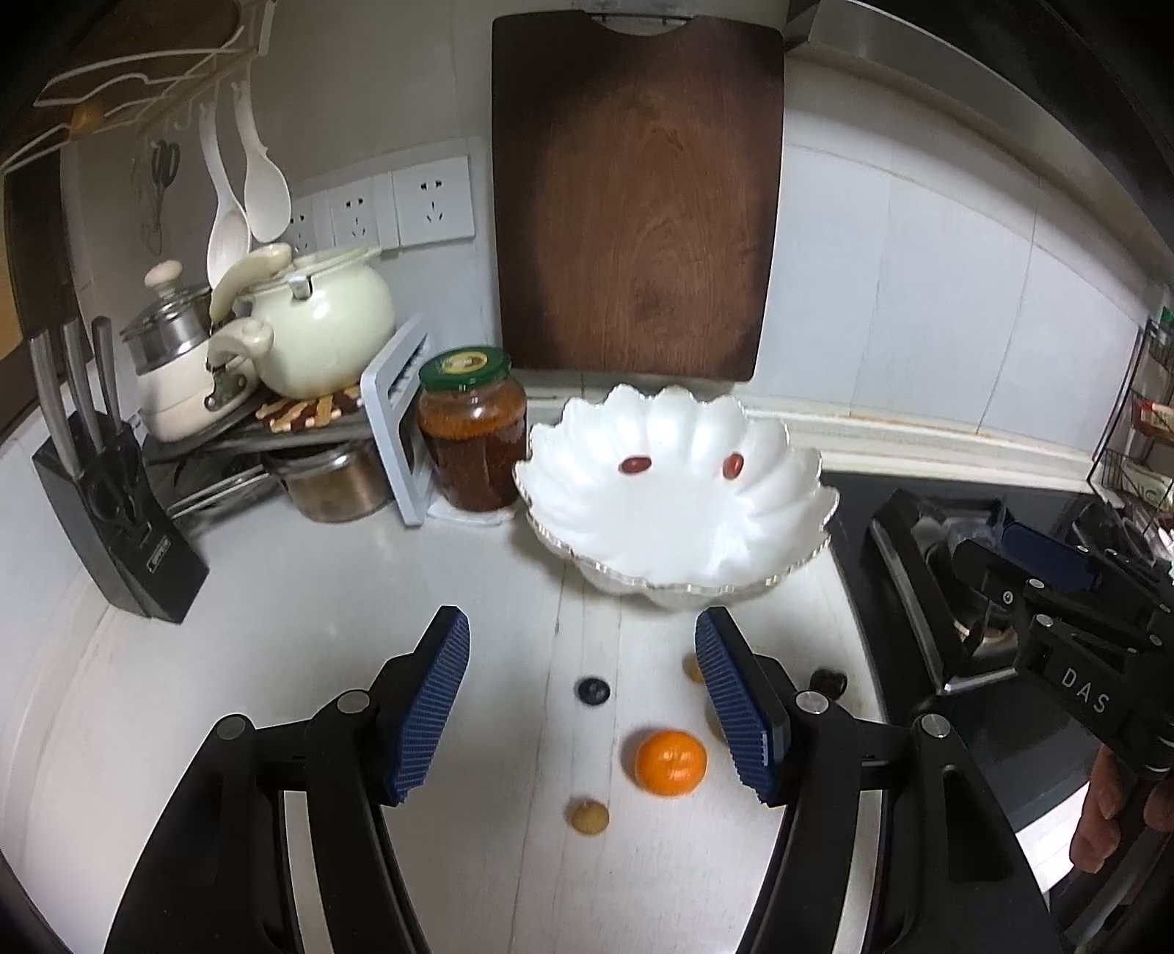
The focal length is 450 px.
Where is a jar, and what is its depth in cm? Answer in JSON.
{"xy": [474, 430], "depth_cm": 37.1}
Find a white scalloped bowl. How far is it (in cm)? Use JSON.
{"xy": [770, 514], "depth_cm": 41.2}
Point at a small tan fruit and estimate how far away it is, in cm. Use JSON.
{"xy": [585, 815], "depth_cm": 21.6}
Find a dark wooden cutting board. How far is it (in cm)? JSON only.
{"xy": [635, 190], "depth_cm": 34.0}
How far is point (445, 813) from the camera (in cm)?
22.9
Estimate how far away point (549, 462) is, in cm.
43.0
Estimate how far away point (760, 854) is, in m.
0.20
